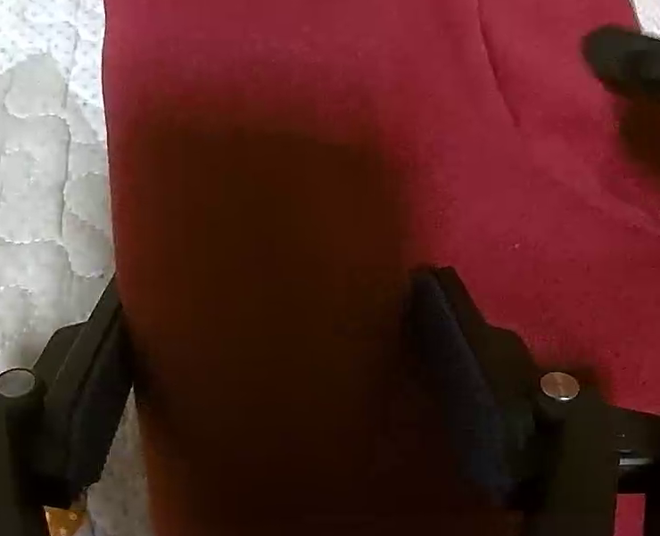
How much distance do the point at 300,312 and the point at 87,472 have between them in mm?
57

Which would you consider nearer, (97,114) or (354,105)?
(354,105)

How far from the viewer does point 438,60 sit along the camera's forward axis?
147 millimetres

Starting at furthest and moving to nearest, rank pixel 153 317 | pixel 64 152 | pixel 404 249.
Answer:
pixel 64 152 > pixel 404 249 > pixel 153 317

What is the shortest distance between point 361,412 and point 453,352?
0.096 ft

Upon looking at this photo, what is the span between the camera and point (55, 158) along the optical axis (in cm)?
16.0

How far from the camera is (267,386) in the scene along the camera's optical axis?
4.42 inches

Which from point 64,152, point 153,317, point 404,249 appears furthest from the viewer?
point 64,152

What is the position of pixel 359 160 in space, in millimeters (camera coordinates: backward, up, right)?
(-131, 26, 7)

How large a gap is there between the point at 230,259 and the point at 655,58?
13.6cm

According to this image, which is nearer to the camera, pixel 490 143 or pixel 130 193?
pixel 130 193

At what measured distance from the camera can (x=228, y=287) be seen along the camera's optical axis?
0.375 feet

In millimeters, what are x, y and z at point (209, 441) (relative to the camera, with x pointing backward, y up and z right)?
(-108, -36, -24)

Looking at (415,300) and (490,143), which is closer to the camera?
(415,300)

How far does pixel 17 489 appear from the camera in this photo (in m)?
0.058

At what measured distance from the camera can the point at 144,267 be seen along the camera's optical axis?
111mm

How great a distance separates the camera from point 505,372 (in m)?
0.086

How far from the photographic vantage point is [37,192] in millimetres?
154

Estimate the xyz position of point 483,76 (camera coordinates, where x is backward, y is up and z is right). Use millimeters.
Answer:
(-152, 55, 46)

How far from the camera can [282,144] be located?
12.6 centimetres

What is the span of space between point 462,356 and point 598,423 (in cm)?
2.7

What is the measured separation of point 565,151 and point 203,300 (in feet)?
0.372

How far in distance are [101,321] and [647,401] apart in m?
0.143
